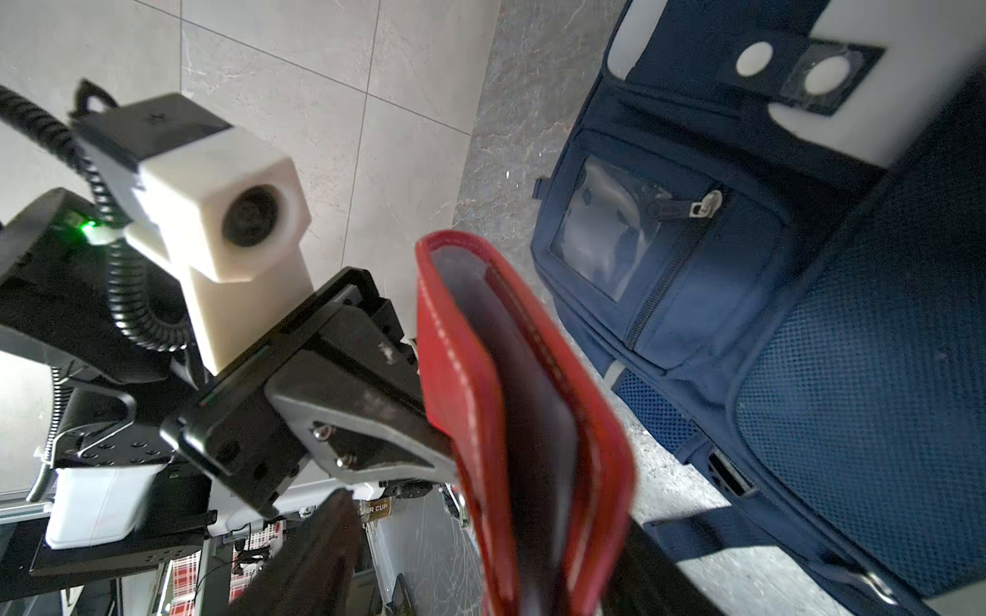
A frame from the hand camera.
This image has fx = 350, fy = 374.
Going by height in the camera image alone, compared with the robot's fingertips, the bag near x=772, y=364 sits higher.
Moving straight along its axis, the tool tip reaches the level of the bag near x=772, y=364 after 7 cm.
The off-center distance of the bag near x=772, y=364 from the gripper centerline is 14 cm right.
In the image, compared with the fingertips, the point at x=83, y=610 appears lower.
